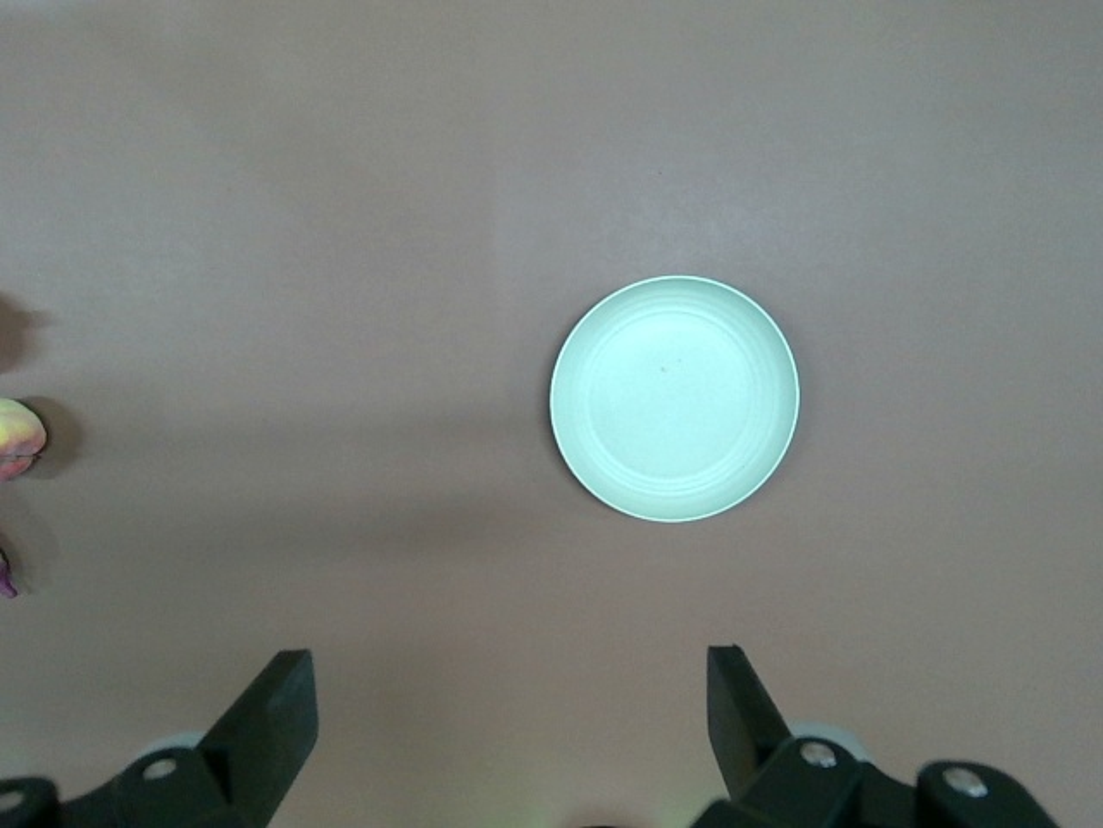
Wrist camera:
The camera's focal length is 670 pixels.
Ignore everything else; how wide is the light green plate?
0.222 m.

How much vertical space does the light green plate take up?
0.018 m.

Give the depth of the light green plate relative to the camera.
0.615 m.

